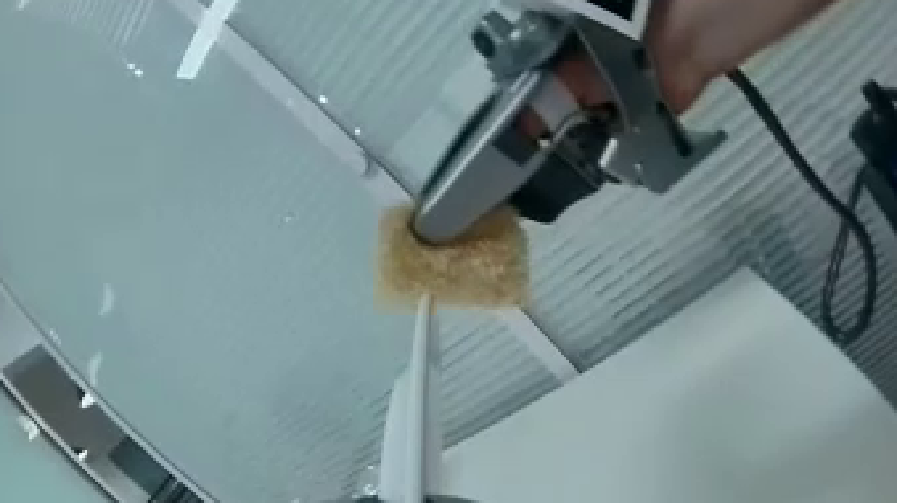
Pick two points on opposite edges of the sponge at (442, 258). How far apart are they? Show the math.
Physical size ≈ 8.2 cm
Opposite edges: (377, 258), (527, 258)
Size in pixels = 527 − 377 = 150 px
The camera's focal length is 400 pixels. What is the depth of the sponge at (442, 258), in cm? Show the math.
Depth = focal length × physical size ÷ size in pixels = 400 × 8.2 ÷ 150 = 21.9 cm
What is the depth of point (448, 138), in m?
0.49
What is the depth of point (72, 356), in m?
1.01
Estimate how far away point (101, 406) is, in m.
1.08
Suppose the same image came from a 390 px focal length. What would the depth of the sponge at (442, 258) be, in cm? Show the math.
Depth = focal length × physical size ÷ size in pixels = 390 × 8.2 ÷ 150 = 21.3 cm
